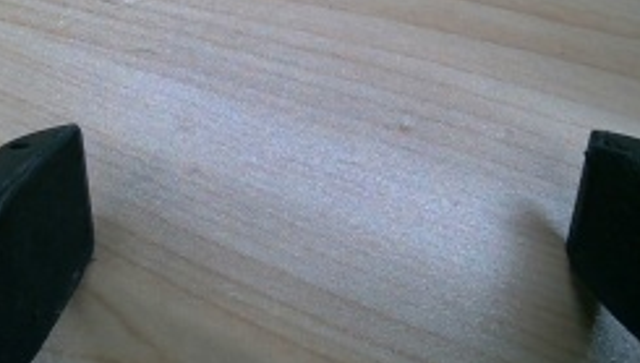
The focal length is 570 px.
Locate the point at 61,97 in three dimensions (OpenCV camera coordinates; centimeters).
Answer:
(-5.2, -1.7, 10.9)

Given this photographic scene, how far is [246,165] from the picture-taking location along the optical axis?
0.106m

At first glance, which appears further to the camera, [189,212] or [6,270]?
[189,212]

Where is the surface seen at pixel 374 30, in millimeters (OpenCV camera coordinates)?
(12, -32, 120)

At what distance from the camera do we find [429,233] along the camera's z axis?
0.340 ft

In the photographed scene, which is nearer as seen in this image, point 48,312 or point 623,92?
point 48,312

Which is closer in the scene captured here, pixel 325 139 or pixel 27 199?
pixel 27 199

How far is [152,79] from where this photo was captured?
0.367 feet

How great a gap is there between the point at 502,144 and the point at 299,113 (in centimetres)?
4.0

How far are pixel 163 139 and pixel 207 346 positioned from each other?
0.128 ft

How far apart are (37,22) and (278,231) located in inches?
2.73

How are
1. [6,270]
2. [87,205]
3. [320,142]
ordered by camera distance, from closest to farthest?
[6,270] < [87,205] < [320,142]

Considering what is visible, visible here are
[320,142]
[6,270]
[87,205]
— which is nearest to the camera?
[6,270]

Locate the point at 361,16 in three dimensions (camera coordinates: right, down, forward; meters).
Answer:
(0.009, -0.036, 0.121)

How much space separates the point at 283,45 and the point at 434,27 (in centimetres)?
3.3

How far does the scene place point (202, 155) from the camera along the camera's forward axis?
0.107m

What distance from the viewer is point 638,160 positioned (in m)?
0.077

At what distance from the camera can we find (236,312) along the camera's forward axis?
0.316ft

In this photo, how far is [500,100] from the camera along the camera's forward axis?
4.53 inches

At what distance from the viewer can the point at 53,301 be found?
0.252ft

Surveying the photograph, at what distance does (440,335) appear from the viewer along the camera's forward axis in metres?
0.097

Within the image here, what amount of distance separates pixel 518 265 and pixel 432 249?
15mm
